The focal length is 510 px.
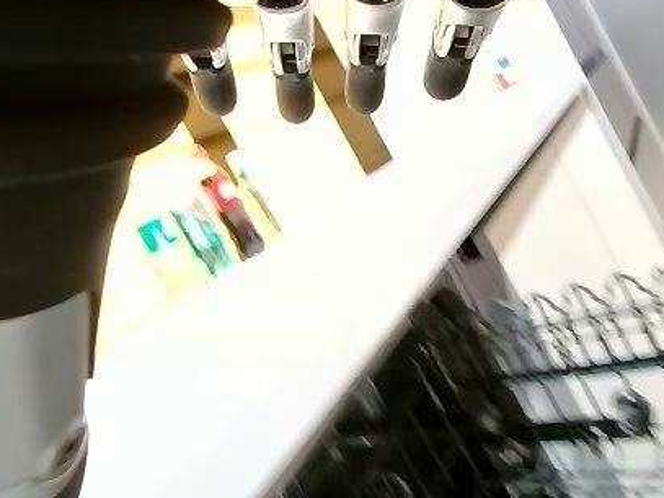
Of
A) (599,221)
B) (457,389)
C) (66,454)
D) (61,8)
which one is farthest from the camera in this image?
(599,221)

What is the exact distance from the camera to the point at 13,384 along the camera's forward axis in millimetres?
67

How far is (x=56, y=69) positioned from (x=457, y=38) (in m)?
0.13

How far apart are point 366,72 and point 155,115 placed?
0.437 ft

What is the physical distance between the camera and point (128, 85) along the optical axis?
6.1cm

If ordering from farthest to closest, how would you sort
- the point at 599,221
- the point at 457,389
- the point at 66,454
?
1. the point at 599,221
2. the point at 457,389
3. the point at 66,454

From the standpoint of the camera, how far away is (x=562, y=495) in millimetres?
495

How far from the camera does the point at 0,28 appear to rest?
0.05 metres

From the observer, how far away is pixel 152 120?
6.5 cm

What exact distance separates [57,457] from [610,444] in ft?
1.76

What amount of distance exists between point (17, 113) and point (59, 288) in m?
0.02

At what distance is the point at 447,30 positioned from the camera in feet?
0.49

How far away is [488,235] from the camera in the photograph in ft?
1.78

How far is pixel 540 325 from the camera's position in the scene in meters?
0.52

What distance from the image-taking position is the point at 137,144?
0.211 ft

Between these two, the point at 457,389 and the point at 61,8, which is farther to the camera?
the point at 457,389

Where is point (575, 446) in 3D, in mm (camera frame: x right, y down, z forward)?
(229, 187, 512)

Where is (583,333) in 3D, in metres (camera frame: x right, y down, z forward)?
(0.233, 0.078, 0.500)

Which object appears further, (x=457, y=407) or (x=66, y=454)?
(x=457, y=407)

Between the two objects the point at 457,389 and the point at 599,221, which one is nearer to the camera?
the point at 457,389

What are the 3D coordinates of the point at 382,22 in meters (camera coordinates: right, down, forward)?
(0.015, -0.068, 0.153)

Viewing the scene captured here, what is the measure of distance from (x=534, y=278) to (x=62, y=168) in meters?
0.58
